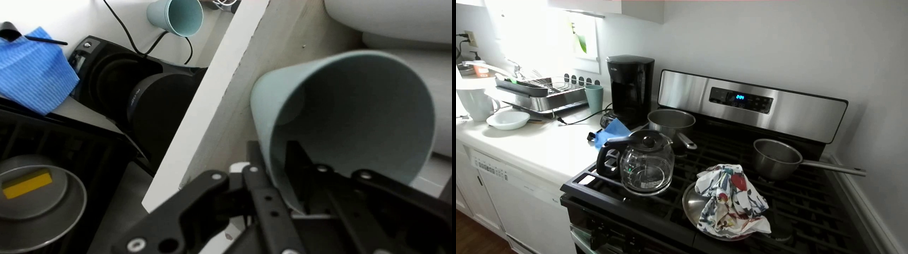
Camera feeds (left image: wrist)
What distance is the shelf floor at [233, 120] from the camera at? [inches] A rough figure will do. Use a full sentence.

The camera is separated from the shelf floor at [233, 120] by 10 inches.

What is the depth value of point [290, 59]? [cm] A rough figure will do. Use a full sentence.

The distance between the lens and point [290, 59] is 27 centimeters.

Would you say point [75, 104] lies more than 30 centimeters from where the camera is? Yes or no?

Yes

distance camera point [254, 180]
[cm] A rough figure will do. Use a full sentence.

In camera coordinates, point [254, 180] has a depth of 12 centimeters.

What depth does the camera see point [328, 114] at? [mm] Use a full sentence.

From the viewpoint of this photo, point [328, 114] is 220 millimeters away.

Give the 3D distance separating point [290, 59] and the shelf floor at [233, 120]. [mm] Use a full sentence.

Going straight from point [290, 59] to the shelf floor at [233, 120] covers 91 millimeters.

